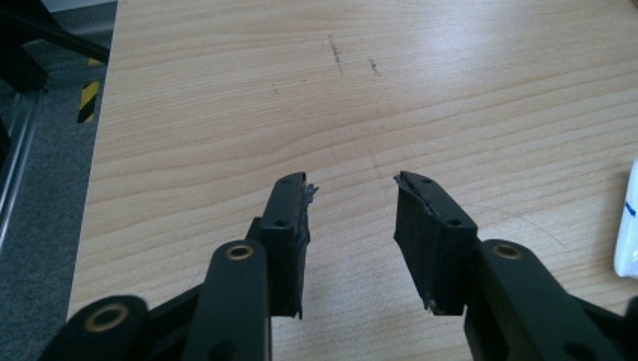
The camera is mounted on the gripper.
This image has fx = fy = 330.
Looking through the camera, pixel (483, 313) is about 7 cm away.
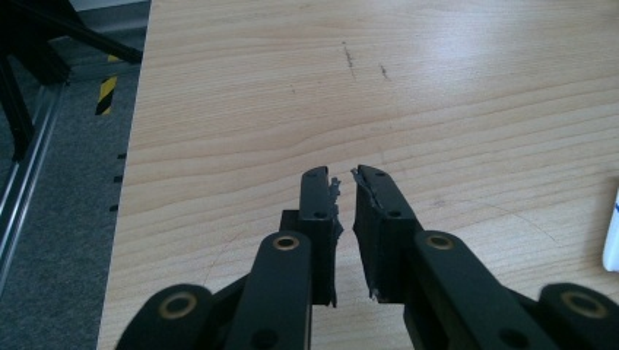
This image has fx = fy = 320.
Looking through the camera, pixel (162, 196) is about 17 cm away.
